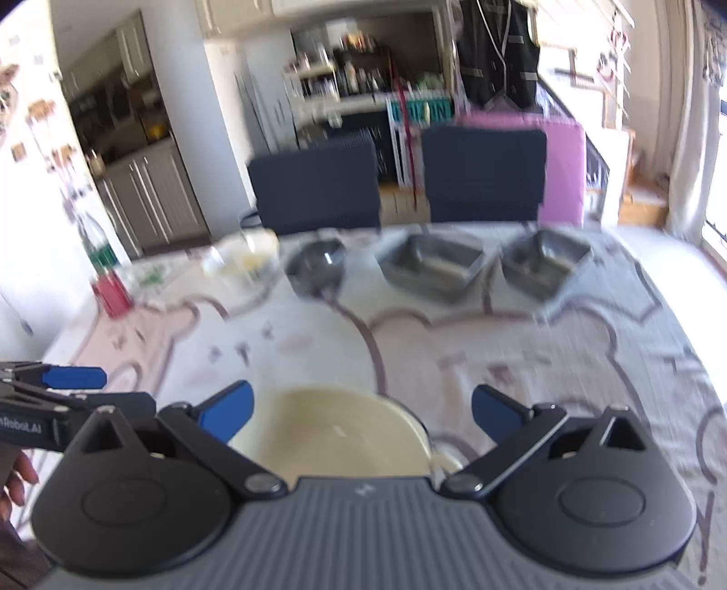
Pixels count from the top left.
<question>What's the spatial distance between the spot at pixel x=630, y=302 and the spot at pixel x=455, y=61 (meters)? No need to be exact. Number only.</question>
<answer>1.7</answer>
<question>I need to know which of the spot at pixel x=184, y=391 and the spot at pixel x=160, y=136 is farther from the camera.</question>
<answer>spot at pixel x=160, y=136</answer>
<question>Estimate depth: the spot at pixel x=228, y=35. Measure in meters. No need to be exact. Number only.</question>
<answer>1.5</answer>
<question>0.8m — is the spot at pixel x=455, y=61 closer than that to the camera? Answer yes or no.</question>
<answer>No.</answer>
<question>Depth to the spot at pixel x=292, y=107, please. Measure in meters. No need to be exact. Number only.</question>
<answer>1.8</answer>
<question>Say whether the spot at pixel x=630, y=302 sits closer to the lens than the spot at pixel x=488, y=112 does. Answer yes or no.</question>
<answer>Yes.</answer>
